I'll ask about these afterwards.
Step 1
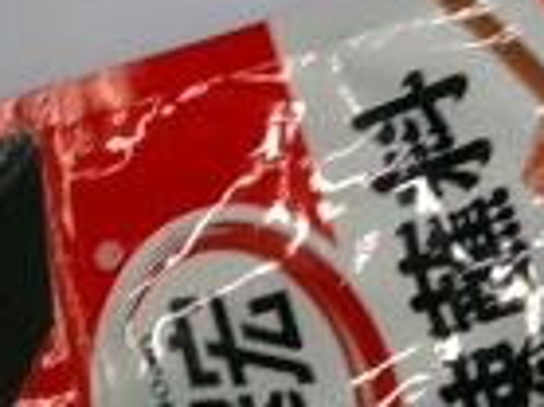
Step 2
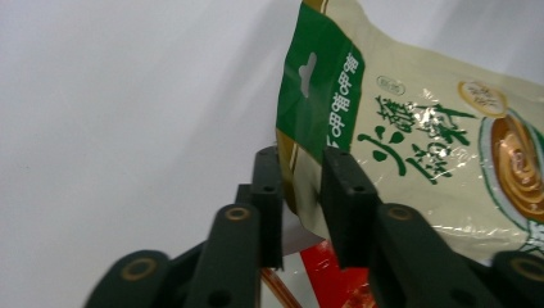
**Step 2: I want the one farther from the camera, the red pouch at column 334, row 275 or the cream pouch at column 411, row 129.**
cream pouch

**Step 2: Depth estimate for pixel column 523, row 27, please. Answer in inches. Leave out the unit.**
7.0

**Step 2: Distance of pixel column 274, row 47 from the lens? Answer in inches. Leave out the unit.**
6.4

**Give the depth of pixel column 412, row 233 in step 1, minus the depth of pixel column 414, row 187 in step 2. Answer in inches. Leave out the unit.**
1.9

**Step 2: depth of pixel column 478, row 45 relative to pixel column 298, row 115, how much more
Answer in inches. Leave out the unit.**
3.1

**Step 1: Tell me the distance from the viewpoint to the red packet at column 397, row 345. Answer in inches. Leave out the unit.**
7.0

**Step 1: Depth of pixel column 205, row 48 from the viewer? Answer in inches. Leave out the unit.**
7.4

